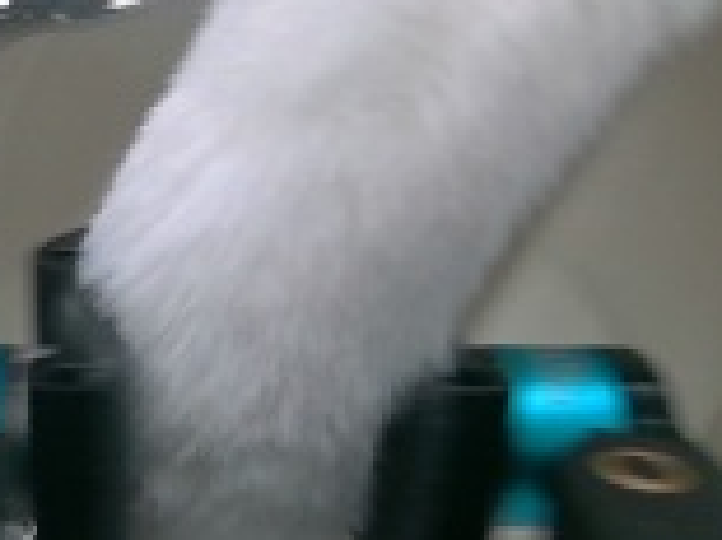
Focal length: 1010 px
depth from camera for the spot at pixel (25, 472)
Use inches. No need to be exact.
3 in
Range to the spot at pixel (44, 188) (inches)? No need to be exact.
5 in
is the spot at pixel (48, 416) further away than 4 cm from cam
Yes
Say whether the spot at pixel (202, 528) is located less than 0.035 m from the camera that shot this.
No
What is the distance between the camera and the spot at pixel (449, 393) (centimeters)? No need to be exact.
9 cm
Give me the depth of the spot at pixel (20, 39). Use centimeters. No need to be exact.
11 cm
